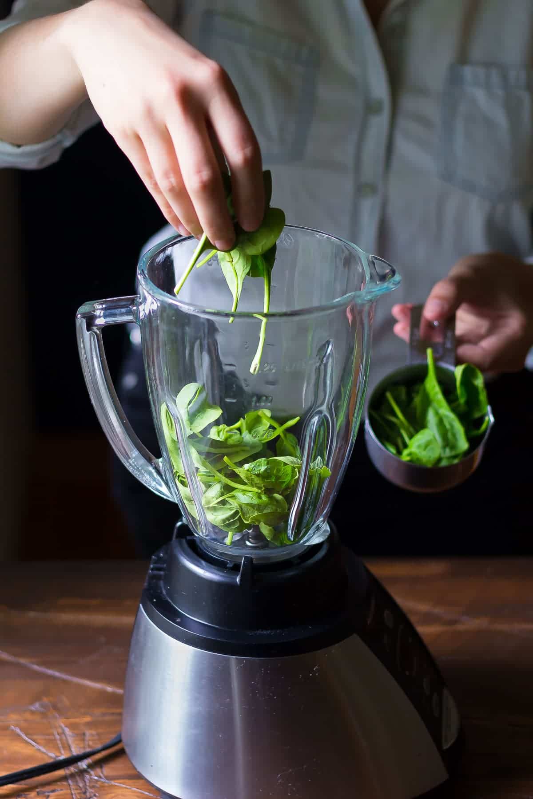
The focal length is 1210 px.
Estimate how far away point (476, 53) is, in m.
0.998
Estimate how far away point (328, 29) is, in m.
0.955
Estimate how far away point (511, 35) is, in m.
0.995
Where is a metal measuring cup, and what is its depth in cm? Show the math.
Position in the image: (411, 375)
Endpoints: (419, 492), (422, 307)
Apparent span = √((422 − 419)² + (492 − 307)²) = 185 px
Actual span ≈ 12.1 cm
Depth = focal length × actual span ÷ apparent span = 1210 × 12.1 ÷ 185 = 79.1 cm
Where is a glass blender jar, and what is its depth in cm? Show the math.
Position in the image: (244, 386)
Endpoints: (218, 554), (288, 225)
Apparent span = √((288 − 218)² + (554 − 225)²) = 336 px
Actual span ≈ 17.8 cm
Depth = focal length × actual span ÷ apparent span = 1210 × 17.8 ÷ 336 = 64.1 cm
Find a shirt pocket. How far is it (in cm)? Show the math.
Position in the image: (267, 81)
Endpoints: (217, 12), (304, 154)
Apparent span = √((304 − 217)² + (154 − 12)²) = 167 px
Actual span ≈ 13.3 cm
Depth = focal length × actual span ÷ apparent span = 1210 × 13.3 ÷ 167 = 96.4 cm
